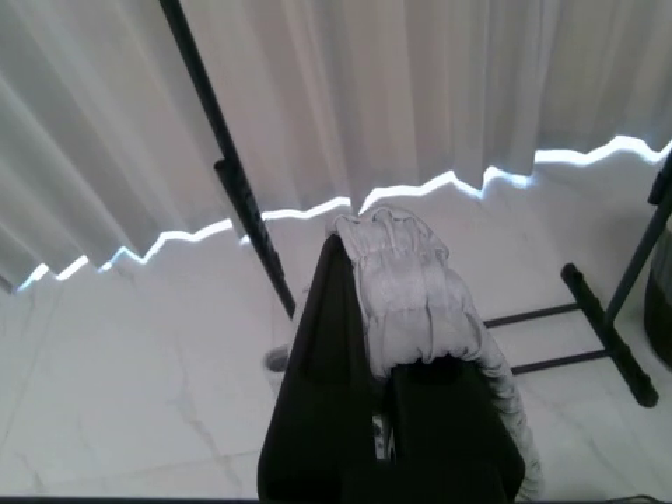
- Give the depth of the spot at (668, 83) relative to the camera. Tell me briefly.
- About 1.4 meters from the camera.
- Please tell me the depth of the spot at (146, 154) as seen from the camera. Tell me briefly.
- 1.4 meters or so.
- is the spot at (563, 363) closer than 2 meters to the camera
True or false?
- true
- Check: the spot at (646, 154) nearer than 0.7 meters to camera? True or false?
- false
